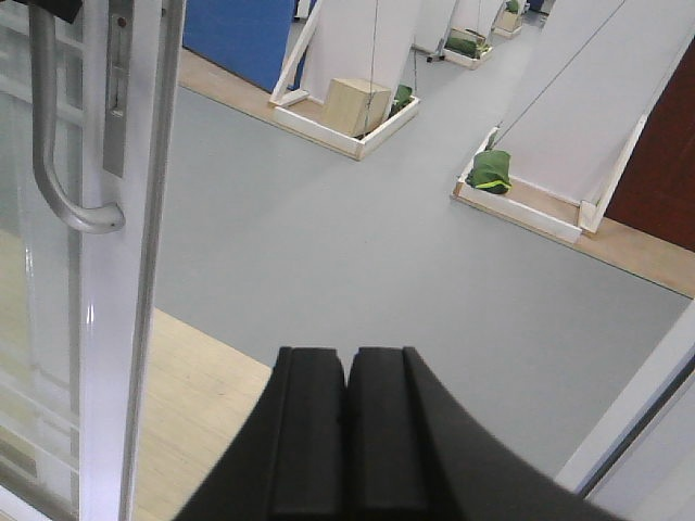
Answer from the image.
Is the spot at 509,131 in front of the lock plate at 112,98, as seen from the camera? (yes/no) No.
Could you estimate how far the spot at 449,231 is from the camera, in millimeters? 2349 millimeters.
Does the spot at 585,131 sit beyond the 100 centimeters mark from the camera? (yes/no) Yes.
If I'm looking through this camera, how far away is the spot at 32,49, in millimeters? 450 millimeters.
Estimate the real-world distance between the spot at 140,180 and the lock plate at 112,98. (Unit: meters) 0.083 meters.
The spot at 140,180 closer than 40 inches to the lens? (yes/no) Yes.
